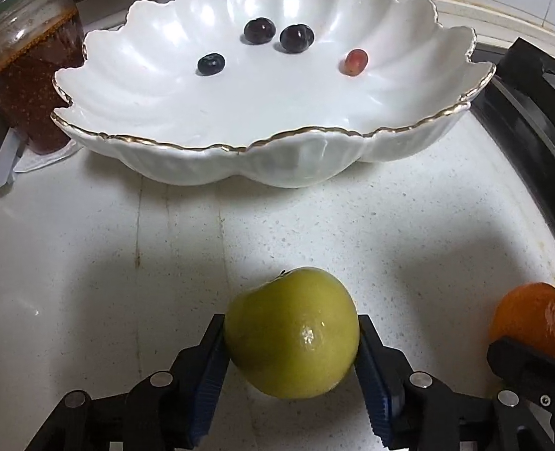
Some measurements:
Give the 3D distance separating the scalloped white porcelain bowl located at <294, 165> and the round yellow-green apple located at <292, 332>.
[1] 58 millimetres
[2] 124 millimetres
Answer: 1
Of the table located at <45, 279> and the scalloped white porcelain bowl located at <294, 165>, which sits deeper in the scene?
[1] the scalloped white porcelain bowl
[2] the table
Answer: 2
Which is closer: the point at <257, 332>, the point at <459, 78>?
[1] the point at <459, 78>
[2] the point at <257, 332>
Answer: 2
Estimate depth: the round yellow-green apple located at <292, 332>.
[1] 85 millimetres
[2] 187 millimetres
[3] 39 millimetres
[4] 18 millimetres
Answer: 1
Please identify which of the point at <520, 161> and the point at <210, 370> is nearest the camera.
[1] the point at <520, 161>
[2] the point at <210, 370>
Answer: 2
